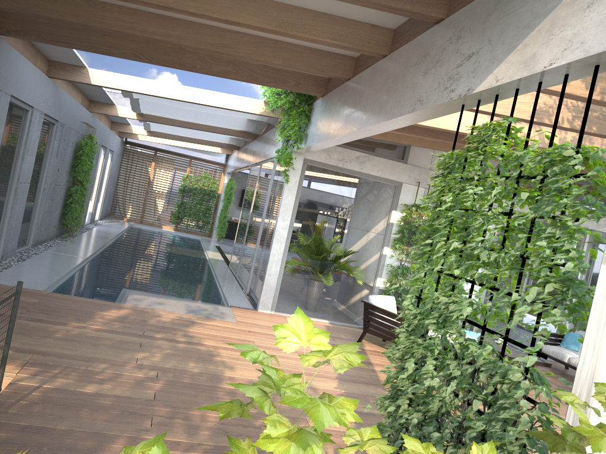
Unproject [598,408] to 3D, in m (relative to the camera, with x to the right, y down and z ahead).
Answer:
(1.15, 0.71, 2.04)

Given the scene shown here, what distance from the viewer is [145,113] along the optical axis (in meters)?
13.3

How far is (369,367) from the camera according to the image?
6.68 m

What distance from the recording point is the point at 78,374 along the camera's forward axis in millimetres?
4426

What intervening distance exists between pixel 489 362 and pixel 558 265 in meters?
0.65

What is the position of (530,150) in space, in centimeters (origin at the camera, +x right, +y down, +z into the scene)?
(118, -40, 272)

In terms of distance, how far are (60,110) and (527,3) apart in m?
9.15

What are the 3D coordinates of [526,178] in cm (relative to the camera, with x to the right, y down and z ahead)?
(120, -26, 281)

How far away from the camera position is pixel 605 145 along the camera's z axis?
291 inches

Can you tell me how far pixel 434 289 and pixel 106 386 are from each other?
2.76 metres

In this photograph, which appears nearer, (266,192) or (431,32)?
(431,32)

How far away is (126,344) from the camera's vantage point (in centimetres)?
550

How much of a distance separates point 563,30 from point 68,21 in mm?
4880

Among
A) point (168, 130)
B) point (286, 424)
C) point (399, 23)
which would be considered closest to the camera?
point (286, 424)

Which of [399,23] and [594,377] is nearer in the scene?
[594,377]

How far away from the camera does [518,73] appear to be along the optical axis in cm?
289

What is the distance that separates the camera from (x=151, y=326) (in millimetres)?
6399

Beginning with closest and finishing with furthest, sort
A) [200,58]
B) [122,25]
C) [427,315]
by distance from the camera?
[427,315] → [122,25] → [200,58]

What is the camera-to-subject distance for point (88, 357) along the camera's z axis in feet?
16.0

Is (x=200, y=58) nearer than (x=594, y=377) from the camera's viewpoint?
No

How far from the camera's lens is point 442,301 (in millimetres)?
3173

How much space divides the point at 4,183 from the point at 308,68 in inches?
198

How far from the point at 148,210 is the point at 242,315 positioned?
14808mm
